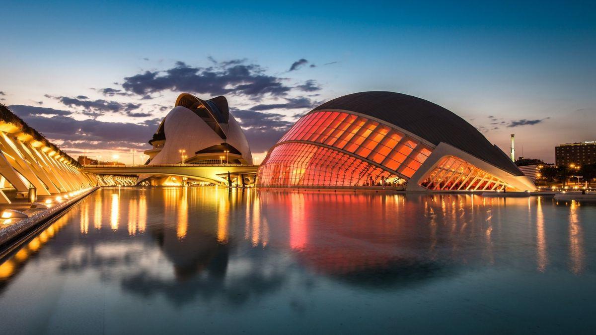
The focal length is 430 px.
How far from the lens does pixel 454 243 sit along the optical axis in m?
9.21

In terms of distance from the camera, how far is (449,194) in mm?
38844

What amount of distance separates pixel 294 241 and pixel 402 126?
1393 inches

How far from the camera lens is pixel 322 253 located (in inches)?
315

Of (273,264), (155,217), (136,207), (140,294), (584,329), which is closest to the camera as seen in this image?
(584,329)

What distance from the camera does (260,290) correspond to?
534 centimetres

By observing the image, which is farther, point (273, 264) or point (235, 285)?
point (273, 264)

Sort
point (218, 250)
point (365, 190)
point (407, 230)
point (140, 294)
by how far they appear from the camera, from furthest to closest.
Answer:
point (365, 190), point (407, 230), point (218, 250), point (140, 294)

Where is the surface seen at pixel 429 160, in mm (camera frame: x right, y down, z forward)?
(12143, -686, 39906)

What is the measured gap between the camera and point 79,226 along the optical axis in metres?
13.0

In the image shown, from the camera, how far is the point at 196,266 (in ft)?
22.2

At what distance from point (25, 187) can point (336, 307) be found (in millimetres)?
19954

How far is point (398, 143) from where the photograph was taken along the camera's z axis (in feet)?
139

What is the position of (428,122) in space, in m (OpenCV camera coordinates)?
(13.46, -4.67, 44.75)

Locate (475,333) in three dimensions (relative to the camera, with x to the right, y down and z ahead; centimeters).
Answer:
(161, 150, 392)

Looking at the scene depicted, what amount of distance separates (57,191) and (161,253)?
2557 centimetres

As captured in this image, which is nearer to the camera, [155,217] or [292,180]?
[155,217]

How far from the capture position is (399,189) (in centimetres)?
4175

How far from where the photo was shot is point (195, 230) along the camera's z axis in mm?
11828

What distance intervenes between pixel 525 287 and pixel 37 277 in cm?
655

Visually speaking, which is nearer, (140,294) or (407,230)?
(140,294)

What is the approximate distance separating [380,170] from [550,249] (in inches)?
1310

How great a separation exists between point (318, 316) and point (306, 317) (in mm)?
116
